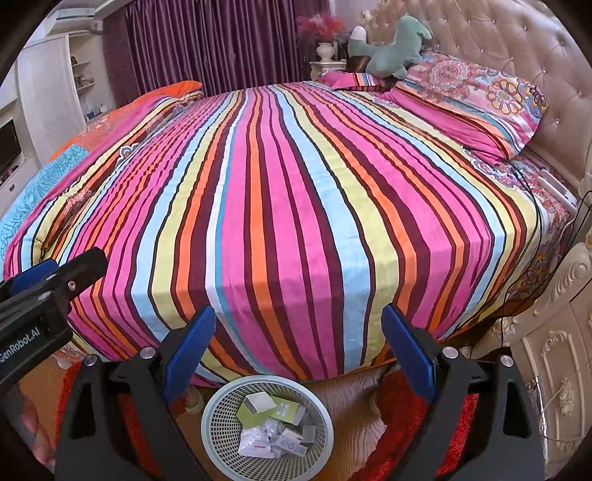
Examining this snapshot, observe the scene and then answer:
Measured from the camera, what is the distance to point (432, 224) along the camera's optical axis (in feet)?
0.86

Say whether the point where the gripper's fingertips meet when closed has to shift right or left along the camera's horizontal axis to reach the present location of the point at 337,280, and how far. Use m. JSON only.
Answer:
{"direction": "right", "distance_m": 0.040}

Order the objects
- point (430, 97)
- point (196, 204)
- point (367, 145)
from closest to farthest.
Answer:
point (196, 204) < point (367, 145) < point (430, 97)

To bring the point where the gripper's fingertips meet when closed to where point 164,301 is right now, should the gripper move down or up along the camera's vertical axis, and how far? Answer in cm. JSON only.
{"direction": "down", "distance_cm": 3.3}

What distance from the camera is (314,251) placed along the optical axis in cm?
25.2

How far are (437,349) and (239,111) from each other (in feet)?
2.92

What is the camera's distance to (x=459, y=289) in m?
0.28

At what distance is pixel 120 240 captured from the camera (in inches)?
11.21

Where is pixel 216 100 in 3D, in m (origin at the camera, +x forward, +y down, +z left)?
(1.115, -0.874, 0.508)

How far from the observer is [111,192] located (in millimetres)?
414

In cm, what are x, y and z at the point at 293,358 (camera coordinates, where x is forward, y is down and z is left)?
(32.0, 17.9, 1.0)

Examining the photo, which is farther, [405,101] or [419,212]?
[405,101]

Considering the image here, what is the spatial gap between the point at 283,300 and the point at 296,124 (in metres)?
0.48

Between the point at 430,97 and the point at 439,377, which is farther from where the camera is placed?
the point at 430,97

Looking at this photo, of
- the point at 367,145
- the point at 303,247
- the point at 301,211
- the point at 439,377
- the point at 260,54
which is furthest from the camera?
the point at 260,54

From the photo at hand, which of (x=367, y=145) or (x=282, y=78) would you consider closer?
(x=367, y=145)

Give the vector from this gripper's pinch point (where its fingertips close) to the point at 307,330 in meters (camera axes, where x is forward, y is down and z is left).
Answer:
(0.146, 0.074, -0.008)

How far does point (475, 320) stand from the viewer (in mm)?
404

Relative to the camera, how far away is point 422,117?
1.957ft

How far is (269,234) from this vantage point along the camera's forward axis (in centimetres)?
26.6

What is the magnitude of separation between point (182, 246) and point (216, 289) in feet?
0.27

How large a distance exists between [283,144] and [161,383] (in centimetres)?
46.5

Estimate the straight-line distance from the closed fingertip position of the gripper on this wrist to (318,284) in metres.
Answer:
0.11

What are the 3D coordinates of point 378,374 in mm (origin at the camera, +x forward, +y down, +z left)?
(545, 378, -225)

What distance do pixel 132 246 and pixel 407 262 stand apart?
1.238ft

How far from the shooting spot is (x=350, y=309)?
0.856 ft
